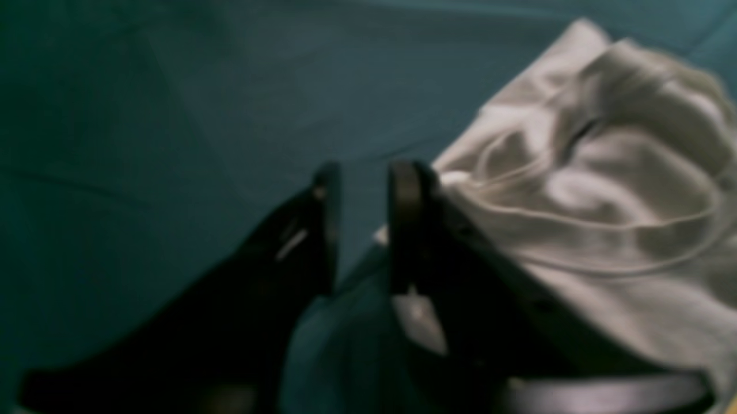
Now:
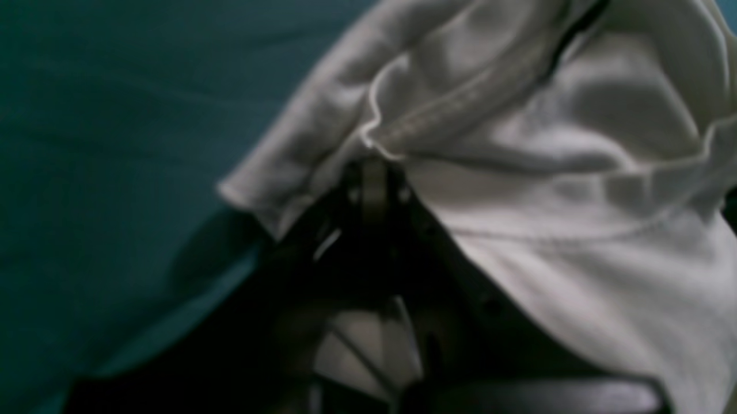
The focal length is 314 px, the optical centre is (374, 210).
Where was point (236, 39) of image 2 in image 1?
[364, 156]
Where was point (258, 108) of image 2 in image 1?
[375, 191]
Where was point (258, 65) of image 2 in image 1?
[375, 168]
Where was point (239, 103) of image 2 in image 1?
[366, 189]
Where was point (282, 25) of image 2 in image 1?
[386, 145]
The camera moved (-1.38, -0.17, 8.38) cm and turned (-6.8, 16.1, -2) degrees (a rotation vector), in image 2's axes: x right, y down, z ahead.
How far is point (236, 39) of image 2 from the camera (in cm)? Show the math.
Match in image 1: (364, 156)
Lens distortion: small
Corrected for the turn = (364, 156) rotated by (6.8, -16.1, 2) degrees = (273, 111)
Parallax in y = 111 - 39 = 72 px
Pixels from centre = 111 - 210 = -99 px
Depth = (focal length * move down - pixels from centre * move ahead) / parallax = (314 * (-0.17) - (-99) * 8.38) / 72 = (-53.38 - (-829.62)) / 72 = 776.24 / 72 = 10.8 cm
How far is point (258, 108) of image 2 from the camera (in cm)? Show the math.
Match in image 1: (375, 191)
Lens distortion: small
Corrected for the turn = (375, 191) rotated by (6.8, -16.1, 2) degrees = (285, 150)
Parallax in y = 150 - 108 = 42 px
Pixels from centre = 150 - 210 = -60 px
Depth = (focal length * move down - pixels from centre * move ahead) / parallax = (314 * (-0.17) - (-60) * 8.38) / 42 = (-53.38 - (-502.8)) / 42 = 449.42 / 42 = 10.7 cm
